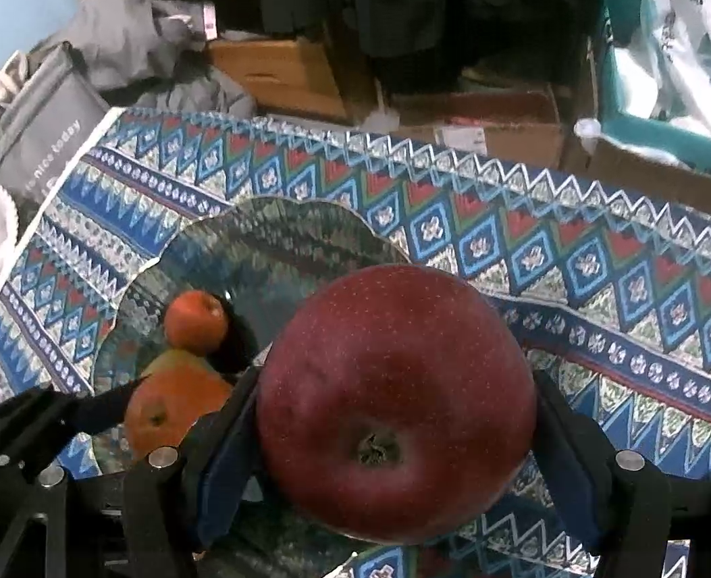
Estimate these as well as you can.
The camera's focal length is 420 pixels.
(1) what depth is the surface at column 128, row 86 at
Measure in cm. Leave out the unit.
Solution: 65.1
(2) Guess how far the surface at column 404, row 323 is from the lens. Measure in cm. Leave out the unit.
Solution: 8.7
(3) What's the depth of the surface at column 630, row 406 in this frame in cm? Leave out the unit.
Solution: 18.6
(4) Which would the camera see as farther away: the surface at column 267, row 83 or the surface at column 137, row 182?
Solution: surface at column 267, row 83
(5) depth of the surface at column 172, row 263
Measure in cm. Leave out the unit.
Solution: 29.4
